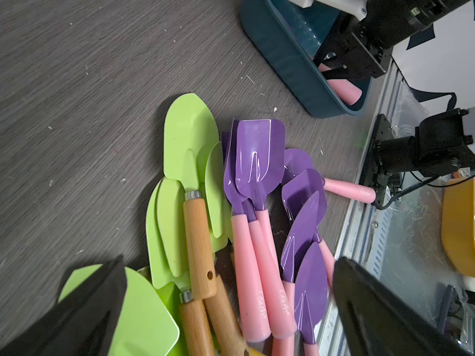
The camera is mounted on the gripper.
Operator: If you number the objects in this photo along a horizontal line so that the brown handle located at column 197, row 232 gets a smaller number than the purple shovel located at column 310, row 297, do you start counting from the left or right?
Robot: left
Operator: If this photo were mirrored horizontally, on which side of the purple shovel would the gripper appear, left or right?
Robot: right
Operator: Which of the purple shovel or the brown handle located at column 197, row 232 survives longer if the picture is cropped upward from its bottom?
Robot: the brown handle
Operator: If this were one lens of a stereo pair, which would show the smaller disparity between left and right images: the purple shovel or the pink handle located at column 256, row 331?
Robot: the purple shovel
